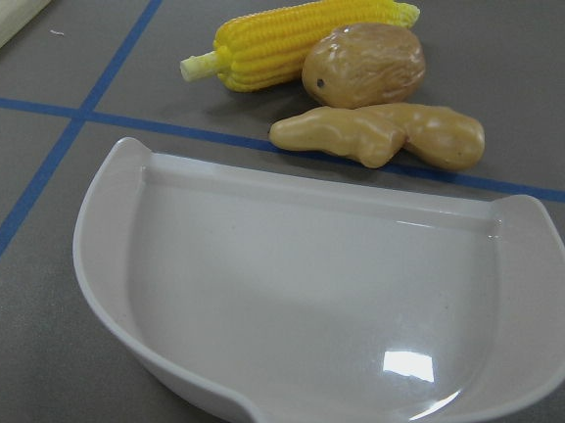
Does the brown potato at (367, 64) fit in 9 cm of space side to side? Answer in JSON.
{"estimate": true}

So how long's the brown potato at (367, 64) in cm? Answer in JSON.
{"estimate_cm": 8.2}

